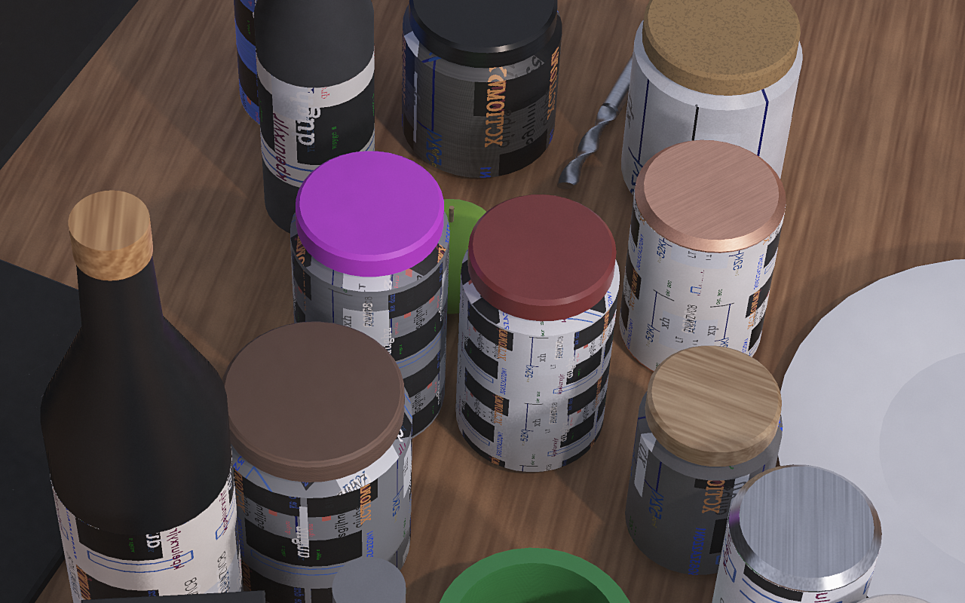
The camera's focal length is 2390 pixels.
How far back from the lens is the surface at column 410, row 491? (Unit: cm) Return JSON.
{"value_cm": 111.8}

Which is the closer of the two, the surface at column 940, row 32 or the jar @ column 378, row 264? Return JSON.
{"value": "jar @ column 378, row 264"}

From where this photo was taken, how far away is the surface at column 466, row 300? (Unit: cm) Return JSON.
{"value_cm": 111.7}

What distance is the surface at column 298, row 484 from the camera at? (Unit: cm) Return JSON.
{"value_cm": 105.2}

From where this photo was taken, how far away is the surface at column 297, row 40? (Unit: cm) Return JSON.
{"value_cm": 117.3}

